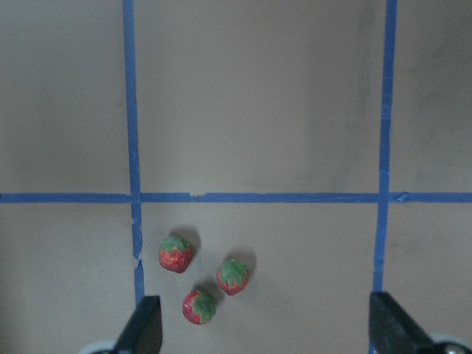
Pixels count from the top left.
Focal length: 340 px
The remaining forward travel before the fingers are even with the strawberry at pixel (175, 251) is 15.6 cm.
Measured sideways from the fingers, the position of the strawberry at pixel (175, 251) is 7.1 cm to the left.
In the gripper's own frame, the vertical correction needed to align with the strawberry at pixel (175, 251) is 2.7 cm down.
